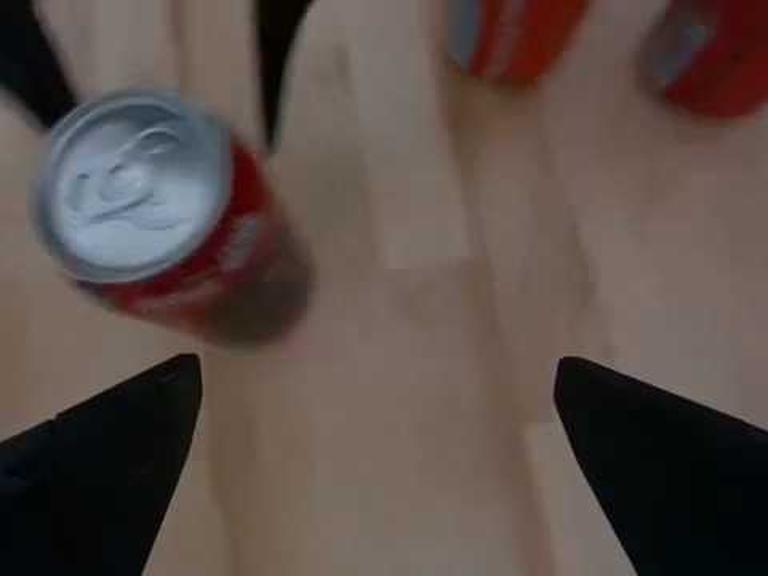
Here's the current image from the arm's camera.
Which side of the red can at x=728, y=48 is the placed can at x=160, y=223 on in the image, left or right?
Left
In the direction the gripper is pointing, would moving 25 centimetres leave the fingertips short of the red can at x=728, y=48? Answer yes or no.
No
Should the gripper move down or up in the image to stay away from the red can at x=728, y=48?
Down
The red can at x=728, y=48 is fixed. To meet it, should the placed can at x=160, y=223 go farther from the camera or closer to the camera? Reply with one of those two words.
Farther
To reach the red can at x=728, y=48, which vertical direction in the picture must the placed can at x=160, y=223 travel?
Up
